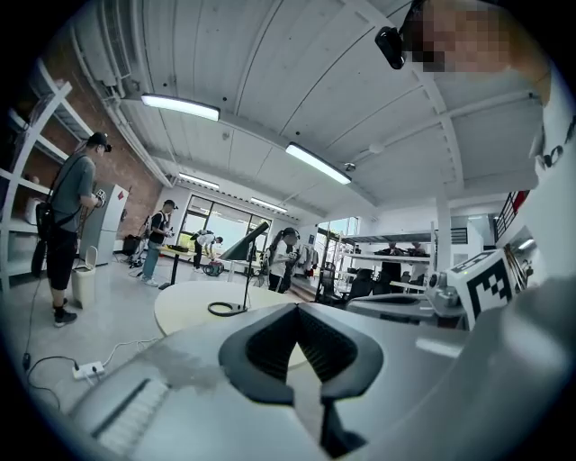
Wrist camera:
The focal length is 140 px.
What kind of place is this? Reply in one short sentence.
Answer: It is a large indoor workshop or lab with a white ceiling and several people in it.
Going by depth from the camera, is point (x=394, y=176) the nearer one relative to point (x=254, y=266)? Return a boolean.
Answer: True
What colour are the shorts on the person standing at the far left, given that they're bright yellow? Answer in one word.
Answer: Black
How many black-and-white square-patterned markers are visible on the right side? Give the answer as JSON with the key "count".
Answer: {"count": 1}
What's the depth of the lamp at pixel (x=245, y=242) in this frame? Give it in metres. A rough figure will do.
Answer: 0.6 m
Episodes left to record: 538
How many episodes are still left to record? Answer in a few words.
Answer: 538 episodes
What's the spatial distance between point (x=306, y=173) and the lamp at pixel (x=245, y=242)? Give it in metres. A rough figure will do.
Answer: 2.3 m
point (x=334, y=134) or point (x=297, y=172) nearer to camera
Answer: Point (x=334, y=134)
